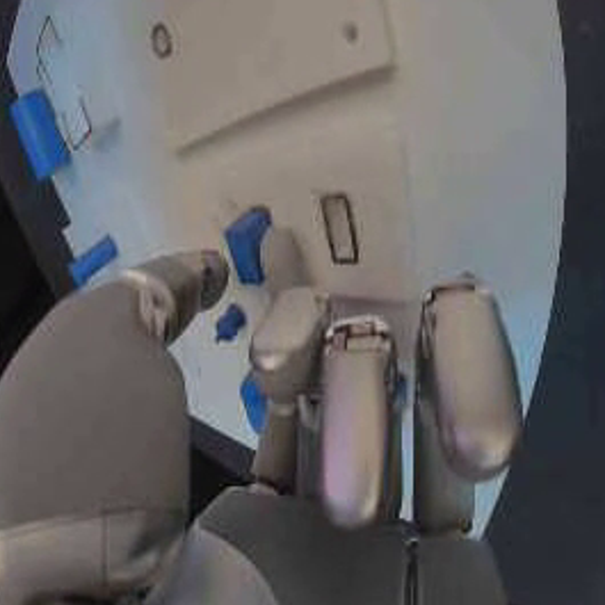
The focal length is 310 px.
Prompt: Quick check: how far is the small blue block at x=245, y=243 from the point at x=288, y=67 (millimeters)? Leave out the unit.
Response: 55

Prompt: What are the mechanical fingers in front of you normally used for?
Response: They are normally used for grasping and handling objects.

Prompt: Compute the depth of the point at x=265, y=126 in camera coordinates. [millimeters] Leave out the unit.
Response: 116

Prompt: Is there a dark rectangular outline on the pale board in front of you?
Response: Yes, there is a dark rectangular outline on the pale board.

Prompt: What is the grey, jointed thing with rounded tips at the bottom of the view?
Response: It is a robotic hand with several fingers, most likely your own.

